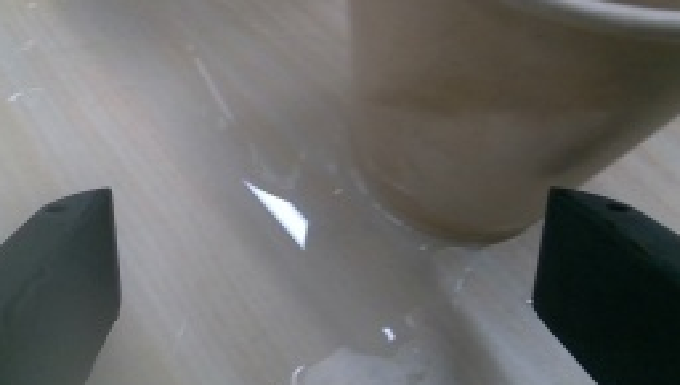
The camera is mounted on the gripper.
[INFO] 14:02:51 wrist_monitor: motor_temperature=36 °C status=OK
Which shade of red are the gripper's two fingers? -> The gripper's fingers are not red; they are dark grey to black.
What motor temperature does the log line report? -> The log line reports a motor temperature of 36 °C.
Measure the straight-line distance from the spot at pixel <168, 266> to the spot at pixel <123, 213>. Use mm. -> Around 18 mm
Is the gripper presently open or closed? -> The gripper is open.
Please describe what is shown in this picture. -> The picture shows a beige-brown, cup-like vessel standing on a pale, wood-grained surface beside a clear, shiny material with bright reflections, with two gripper fingers at the edges of the view.
